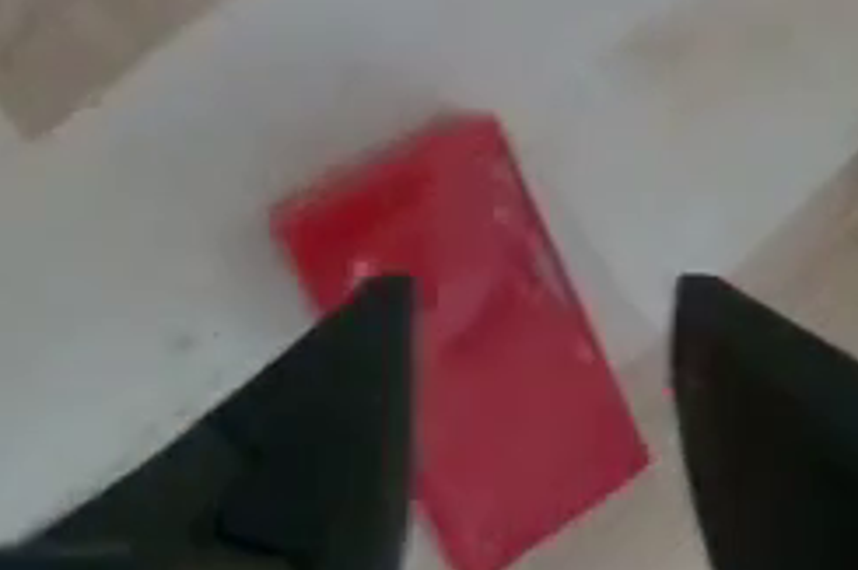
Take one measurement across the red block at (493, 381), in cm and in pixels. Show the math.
Real span ≈ 6.1 cm
Endpoints: (376, 160), (566, 518)
Span in the image = sqrt((566 - 376)^2 + (518 - 160)^2) = 405 px
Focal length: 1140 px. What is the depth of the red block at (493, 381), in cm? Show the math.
Distance from the camera = focal length * real span / span in the image = 1140 * 6.1 / 405 = 17.2 cm
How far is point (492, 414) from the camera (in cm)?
16.4
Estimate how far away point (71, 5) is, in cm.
15.6
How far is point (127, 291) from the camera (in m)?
0.16
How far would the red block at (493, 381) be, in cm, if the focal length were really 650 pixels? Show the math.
Distance from the camera = focal length * real span / span in the image = 650 * 6.1 / 405 = 9.8 cm
